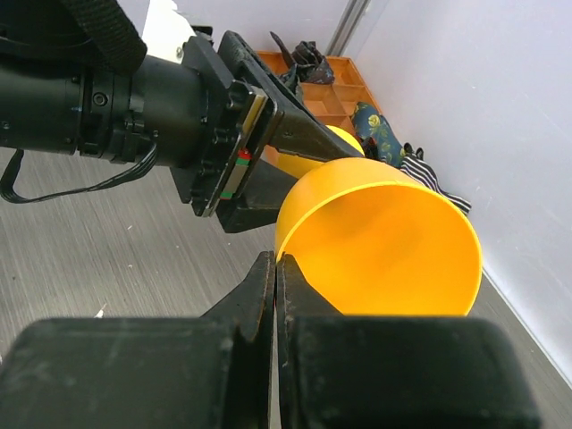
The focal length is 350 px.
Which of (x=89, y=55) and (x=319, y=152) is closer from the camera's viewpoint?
(x=89, y=55)

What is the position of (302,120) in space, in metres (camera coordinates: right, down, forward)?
(0.011, -0.048, 0.173)

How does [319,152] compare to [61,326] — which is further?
[319,152]

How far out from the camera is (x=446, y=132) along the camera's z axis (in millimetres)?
654

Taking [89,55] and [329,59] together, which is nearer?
[89,55]

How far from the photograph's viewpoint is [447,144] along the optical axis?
0.66m

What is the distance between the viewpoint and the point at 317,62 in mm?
678

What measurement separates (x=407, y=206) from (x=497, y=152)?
21.02 inches

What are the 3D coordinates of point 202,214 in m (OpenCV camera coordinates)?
(-0.044, -0.002, 0.195)

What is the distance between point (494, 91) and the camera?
1.861 feet

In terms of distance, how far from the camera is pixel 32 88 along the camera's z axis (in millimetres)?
139

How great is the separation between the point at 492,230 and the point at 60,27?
2.296ft

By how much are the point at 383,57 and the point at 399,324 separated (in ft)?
2.59

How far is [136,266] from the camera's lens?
1.503 ft

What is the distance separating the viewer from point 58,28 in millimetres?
121

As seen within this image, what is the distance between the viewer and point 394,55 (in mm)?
695

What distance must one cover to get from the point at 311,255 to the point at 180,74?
11.3 centimetres
